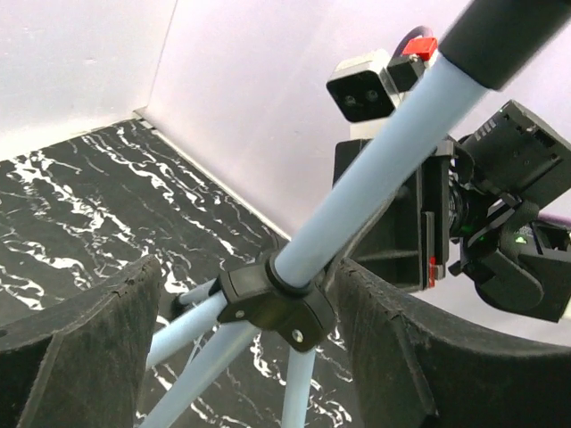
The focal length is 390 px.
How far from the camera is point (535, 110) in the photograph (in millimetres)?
529

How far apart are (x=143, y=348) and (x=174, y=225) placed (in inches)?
18.44

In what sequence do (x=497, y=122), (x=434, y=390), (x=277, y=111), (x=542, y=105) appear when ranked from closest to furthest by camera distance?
(x=434, y=390)
(x=497, y=122)
(x=542, y=105)
(x=277, y=111)

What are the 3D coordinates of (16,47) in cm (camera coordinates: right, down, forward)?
(-32.3, -20.1, 43.5)

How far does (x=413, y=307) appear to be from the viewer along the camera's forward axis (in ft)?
0.31

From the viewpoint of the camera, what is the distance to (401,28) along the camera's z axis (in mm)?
540

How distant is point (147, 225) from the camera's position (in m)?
0.55

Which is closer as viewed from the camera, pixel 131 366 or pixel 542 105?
pixel 131 366

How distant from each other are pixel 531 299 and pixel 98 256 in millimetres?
453

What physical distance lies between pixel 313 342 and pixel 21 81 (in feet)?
1.67

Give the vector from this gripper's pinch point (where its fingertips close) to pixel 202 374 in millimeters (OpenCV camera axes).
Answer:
(-34, 76, 74)

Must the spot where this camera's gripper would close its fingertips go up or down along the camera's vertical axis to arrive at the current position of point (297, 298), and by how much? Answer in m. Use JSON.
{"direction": "down", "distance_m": 0.020}

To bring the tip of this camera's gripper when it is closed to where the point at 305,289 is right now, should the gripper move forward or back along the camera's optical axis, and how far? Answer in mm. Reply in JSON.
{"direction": "forward", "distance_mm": 31}

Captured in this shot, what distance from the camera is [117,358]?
0.319 feet

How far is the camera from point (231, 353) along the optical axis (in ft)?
0.69

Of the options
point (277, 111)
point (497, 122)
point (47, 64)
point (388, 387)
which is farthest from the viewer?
point (277, 111)

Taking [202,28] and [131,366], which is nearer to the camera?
[131,366]

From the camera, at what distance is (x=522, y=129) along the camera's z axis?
0.974 ft

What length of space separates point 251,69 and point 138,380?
60.2cm

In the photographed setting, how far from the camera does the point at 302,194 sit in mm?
707

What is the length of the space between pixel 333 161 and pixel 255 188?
163 millimetres

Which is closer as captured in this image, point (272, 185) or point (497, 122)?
point (497, 122)

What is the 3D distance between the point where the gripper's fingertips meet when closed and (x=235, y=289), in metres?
0.03

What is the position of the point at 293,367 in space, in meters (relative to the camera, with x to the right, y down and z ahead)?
(0.004, 0.078, 0.196)

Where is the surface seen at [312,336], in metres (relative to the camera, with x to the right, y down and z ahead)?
(0.013, 0.058, 0.183)

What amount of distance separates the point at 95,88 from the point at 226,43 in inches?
8.94

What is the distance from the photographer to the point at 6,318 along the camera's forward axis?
0.36 m
